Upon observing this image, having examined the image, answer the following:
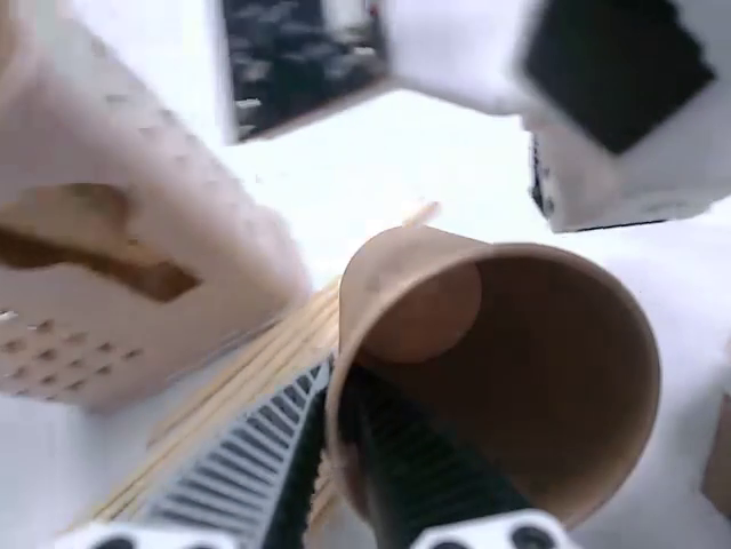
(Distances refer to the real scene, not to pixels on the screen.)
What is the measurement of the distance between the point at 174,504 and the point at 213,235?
0.122 m

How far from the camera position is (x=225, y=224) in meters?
0.194

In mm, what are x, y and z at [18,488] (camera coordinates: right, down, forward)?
(-162, 106, 249)

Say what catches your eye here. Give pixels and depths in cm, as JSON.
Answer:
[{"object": "brown paper cup", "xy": [503, 356], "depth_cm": 16.6}, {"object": "basket", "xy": [115, 263], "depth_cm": 18.3}]

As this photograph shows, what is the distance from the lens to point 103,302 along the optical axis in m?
0.192

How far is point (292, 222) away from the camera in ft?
0.817

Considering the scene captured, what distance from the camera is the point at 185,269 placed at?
0.650ft

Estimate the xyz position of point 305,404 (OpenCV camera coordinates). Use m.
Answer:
(-0.010, 0.028, 0.109)

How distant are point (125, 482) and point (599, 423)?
0.203 metres

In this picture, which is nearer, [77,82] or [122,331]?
[77,82]

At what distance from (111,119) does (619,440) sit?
0.151 meters

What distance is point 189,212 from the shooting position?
17.6cm

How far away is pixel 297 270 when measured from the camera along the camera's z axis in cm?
23.9

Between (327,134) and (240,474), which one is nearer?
(240,474)

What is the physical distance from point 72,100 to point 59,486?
0.638 feet

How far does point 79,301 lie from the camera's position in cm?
18.6

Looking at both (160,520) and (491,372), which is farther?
(491,372)

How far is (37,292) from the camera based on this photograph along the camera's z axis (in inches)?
6.80
